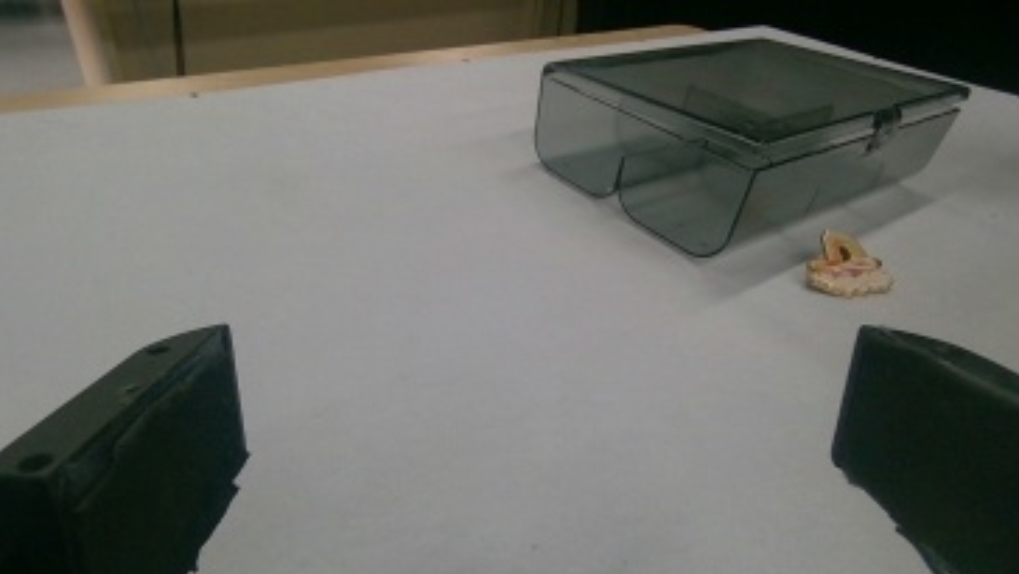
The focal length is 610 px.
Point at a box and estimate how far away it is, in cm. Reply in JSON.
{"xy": [740, 133], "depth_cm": 22.6}
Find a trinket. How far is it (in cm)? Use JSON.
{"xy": [849, 264], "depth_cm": 25.2}
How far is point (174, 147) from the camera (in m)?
0.313
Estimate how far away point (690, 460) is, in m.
0.170
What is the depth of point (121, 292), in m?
0.210
